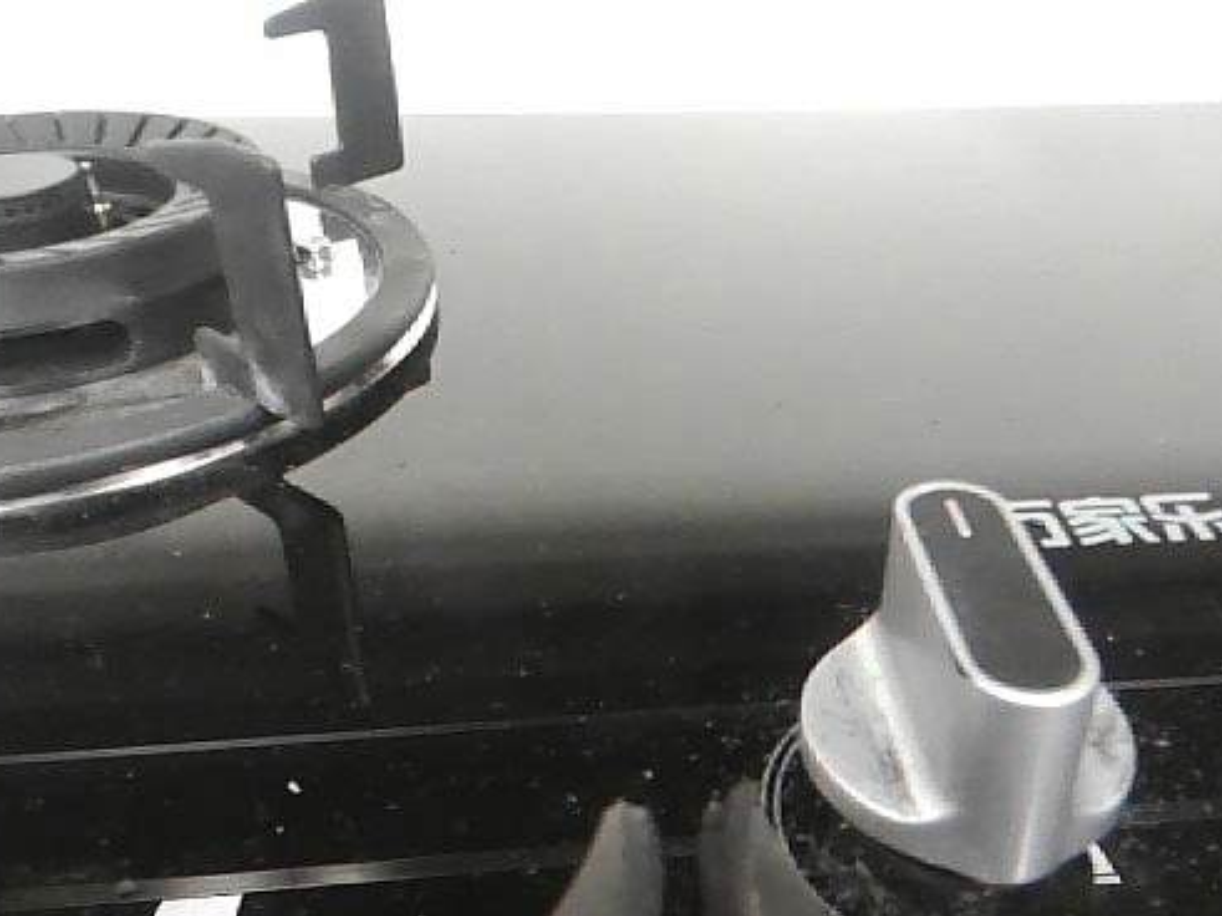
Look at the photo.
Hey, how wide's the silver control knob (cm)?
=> About 4.0 cm
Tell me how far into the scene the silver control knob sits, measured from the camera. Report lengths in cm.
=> About 13.9 cm
